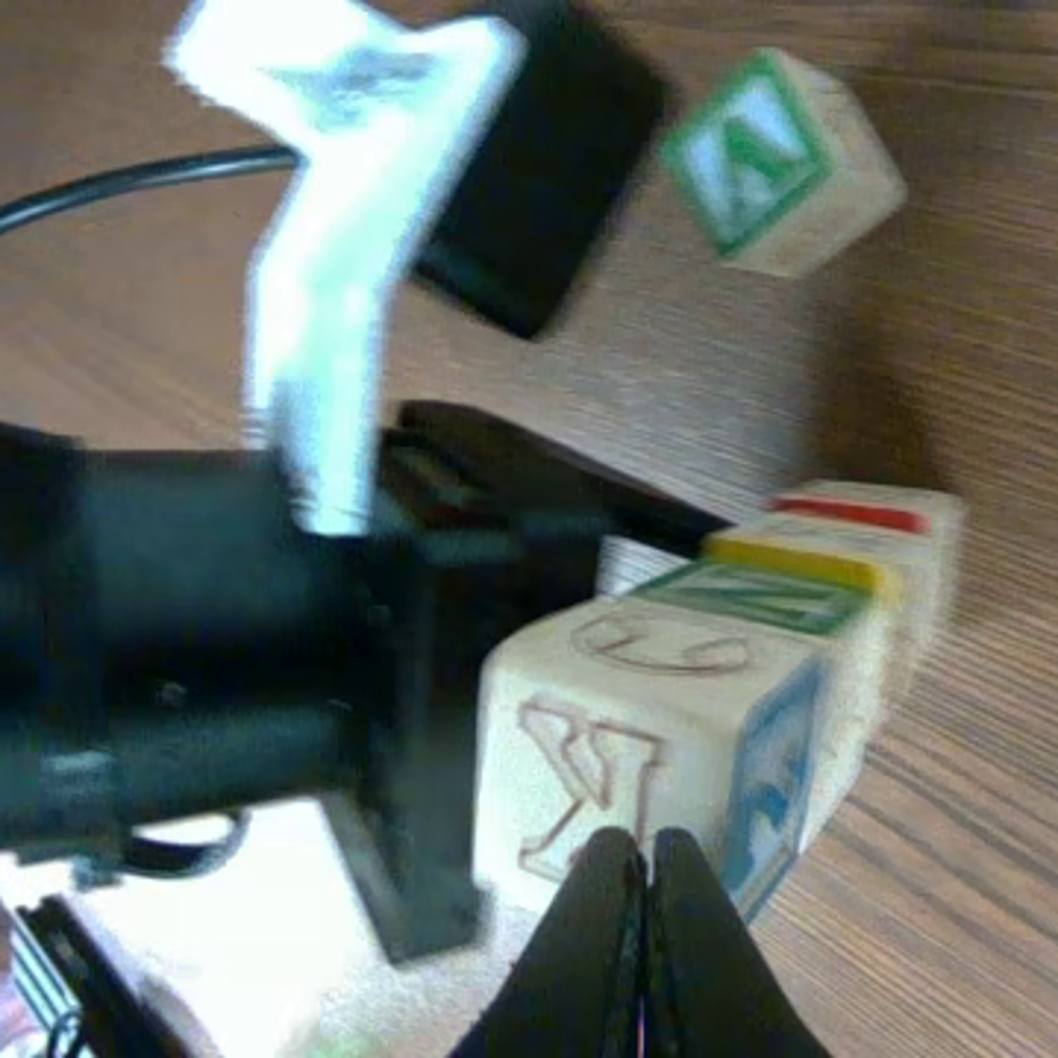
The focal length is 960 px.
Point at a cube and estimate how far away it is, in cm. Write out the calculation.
Pixel: (777, 160)
Endpoints: (727, 87), (836, 251)
Apparent size = √((836 - 727)² + (251 - 87)²) = 197 px
Actual size ≈ 4.0 cm
Distance from the camera = focal length × actual size / apparent size = 960 × 4.0 / 197 = 19.5 cm
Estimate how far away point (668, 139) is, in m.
0.23
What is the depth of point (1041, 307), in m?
0.18
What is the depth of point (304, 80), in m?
0.14
